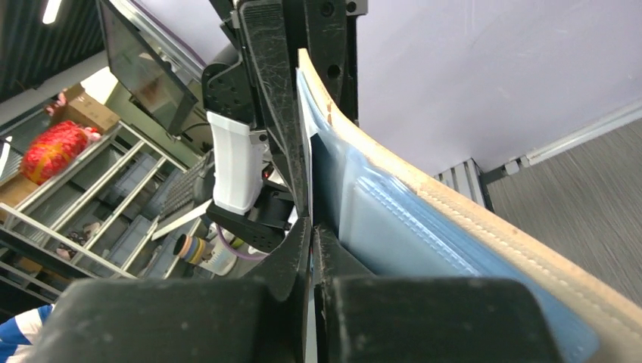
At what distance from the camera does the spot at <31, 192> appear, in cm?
about 307 cm

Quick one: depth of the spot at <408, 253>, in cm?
about 9 cm

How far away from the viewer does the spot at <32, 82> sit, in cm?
about 354 cm

